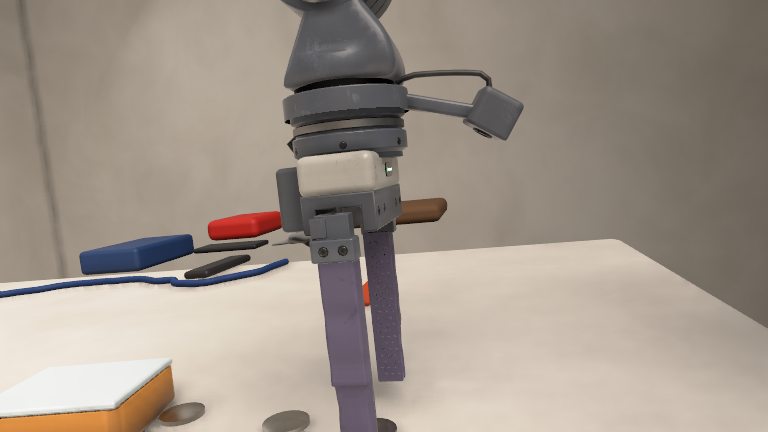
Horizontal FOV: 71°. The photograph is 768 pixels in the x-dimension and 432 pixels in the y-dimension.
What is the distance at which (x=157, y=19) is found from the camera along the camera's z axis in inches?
105.90

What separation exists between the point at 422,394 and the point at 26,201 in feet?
9.981

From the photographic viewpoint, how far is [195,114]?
8.875 ft

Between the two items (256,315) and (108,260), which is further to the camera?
(108,260)

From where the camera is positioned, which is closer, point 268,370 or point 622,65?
point 268,370

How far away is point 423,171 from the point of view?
8.276ft

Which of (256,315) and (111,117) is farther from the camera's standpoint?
(111,117)

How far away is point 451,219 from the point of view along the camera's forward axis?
2522 mm

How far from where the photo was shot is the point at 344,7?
0.268m

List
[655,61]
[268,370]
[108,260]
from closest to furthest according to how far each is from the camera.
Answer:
[268,370] → [108,260] → [655,61]

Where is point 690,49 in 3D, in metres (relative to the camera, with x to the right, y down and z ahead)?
(1.297, -0.704, 2.262)

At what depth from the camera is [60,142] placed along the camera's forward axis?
2864 mm

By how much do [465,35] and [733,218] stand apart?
141.0 centimetres

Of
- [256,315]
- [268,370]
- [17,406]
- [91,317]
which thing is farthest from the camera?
[91,317]

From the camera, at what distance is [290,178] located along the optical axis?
0.961 feet

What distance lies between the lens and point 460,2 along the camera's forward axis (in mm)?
2413

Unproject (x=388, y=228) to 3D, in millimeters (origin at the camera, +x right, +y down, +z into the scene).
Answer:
(3, 8, 346)

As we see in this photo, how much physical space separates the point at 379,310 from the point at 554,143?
2224 millimetres

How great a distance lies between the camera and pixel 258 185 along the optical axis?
2682 mm

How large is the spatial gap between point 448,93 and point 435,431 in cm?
227.6

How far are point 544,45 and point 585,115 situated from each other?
0.359 metres

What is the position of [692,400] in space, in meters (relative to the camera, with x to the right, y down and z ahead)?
(0.183, 0.109, 0.317)

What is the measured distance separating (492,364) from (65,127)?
308.0cm
